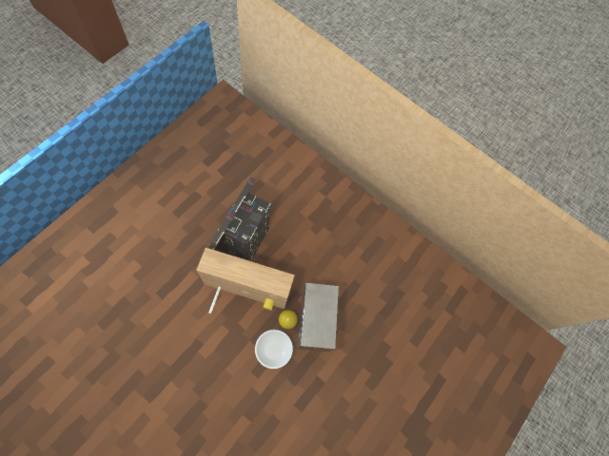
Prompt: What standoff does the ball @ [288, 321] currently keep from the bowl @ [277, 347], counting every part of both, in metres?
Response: 0.012

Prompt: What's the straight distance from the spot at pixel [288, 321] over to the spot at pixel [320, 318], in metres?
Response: 0.081

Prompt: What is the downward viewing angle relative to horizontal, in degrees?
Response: 69

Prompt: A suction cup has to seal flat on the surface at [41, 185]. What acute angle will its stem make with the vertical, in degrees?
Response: 90

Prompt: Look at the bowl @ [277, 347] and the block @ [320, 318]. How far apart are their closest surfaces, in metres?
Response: 0.013

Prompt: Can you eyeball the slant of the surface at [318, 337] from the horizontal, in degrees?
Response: 0

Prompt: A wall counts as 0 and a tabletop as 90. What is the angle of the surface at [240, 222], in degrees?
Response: 90

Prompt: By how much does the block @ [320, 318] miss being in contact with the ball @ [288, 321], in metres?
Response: 0.007

